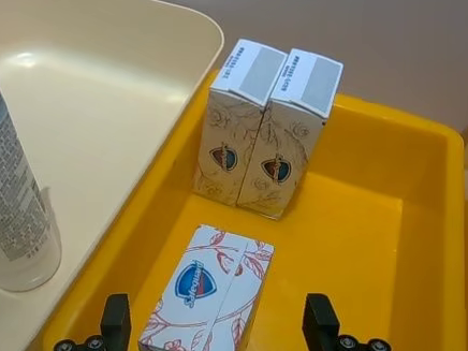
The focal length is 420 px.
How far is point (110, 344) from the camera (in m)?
0.15
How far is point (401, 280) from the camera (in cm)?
27.7
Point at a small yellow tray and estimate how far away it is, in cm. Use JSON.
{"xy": [383, 245], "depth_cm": 30.9}
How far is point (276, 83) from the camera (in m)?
0.25
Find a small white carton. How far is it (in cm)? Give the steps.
Location: (205, 304)
Opposite edges: (162, 294), (247, 325)
Size in the image = √((247 - 162)² + (325 - 294)²) = 90 px
Real size ≈ 3.5 cm
Distance = focal length · real size / size in the image = 420 · 3.5 / 90 = 16.3 cm
